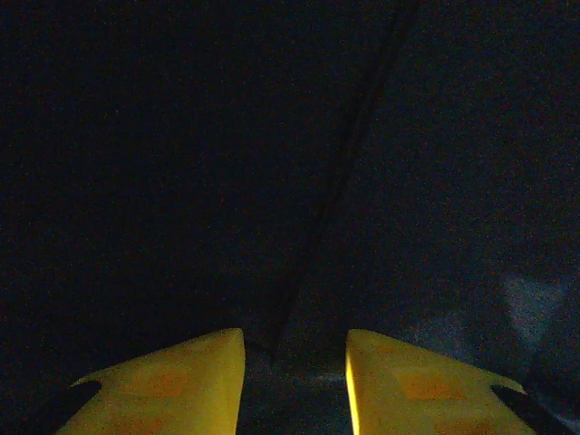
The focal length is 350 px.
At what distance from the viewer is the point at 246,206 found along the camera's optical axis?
7.7 cm

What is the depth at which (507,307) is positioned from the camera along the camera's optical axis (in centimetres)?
12.5

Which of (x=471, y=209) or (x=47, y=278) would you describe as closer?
(x=47, y=278)

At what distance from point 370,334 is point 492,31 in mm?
71

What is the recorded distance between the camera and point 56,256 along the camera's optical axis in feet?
0.235

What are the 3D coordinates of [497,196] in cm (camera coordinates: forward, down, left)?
(9.5, -0.6, -5.7)

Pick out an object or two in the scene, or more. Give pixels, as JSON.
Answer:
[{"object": "black t-shirt", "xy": [181, 181]}]

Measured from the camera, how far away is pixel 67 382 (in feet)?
0.291

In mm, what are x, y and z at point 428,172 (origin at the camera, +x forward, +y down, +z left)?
(85, -11, -33)

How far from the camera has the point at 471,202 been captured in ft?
0.308

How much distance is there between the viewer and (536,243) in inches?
4.36

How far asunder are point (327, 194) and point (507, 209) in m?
0.057

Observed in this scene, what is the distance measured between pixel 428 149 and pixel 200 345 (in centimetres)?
6.8

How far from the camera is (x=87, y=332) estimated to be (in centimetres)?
8.3

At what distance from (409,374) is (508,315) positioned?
0.081 m

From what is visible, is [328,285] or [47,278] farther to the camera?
[328,285]

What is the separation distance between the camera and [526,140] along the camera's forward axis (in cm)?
8.8
